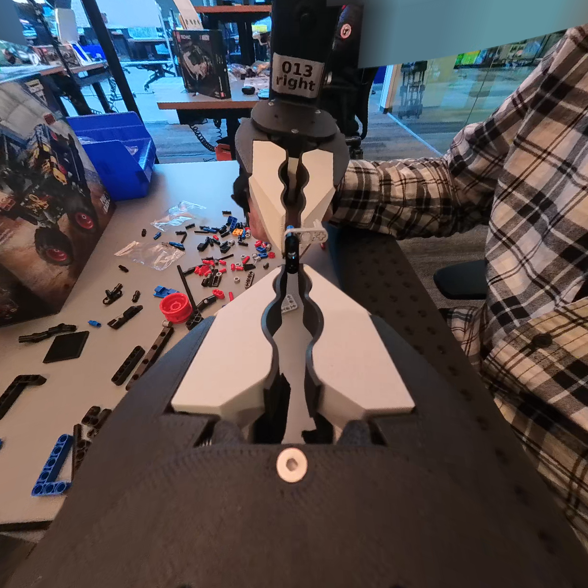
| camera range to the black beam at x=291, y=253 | 0.135m |
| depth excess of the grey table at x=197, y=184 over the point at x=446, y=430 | 0.467m |
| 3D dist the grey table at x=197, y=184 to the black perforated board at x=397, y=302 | 0.475m |
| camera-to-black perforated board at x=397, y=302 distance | 0.272m |
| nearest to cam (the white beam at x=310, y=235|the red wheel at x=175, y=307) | the white beam |
